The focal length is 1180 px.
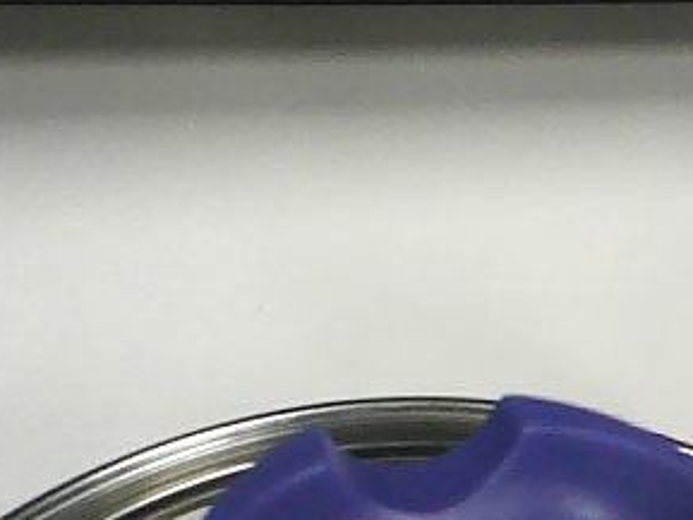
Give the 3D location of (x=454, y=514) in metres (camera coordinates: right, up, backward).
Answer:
(0.010, -0.024, -0.113)

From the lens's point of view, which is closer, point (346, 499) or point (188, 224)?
point (346, 499)

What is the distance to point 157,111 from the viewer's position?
15.04 inches

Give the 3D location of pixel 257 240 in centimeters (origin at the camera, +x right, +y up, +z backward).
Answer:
(-2.9, 0.6, -40.4)

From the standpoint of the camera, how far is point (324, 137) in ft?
1.30

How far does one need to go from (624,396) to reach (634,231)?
7.0 centimetres

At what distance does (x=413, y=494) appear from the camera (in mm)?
115

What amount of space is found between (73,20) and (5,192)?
57 millimetres

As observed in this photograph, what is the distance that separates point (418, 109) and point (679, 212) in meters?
0.11

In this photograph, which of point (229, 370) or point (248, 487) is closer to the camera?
point (248, 487)

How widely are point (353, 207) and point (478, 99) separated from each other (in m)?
0.06

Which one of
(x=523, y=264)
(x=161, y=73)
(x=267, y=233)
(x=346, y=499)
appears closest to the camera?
(x=346, y=499)

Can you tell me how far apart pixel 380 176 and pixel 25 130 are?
0.11 metres

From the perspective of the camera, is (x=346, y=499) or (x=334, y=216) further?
(x=334, y=216)

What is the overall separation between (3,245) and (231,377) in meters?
0.09

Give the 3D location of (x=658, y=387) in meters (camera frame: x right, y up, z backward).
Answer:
(0.125, -0.051, -0.463)

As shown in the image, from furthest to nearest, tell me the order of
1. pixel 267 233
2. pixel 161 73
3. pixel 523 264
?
pixel 523 264 → pixel 267 233 → pixel 161 73

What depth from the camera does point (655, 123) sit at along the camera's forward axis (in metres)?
0.42

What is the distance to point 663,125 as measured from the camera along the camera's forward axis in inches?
16.77

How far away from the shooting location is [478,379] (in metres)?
0.44

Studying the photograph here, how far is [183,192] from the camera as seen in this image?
393 mm

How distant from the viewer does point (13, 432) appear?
407 mm

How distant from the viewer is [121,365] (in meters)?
0.41
